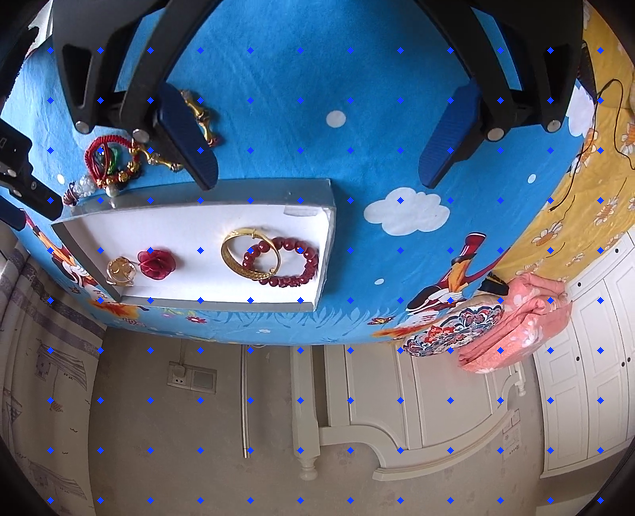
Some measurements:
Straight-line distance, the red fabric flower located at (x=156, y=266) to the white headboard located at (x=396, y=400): 94 cm.
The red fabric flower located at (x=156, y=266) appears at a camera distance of 22 cm.
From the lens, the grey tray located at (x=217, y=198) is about 15 cm away.
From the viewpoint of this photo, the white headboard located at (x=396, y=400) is 80 cm away.
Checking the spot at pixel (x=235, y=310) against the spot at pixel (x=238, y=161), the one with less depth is the spot at pixel (x=238, y=161).
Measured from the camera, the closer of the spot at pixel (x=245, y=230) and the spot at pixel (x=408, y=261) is the spot at pixel (x=245, y=230).
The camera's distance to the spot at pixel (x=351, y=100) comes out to 13 cm.
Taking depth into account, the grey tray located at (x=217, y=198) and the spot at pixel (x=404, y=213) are 16 cm apart.
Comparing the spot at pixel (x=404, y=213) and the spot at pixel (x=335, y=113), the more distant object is the spot at pixel (x=404, y=213).
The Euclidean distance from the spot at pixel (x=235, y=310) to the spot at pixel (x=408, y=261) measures 22 cm.
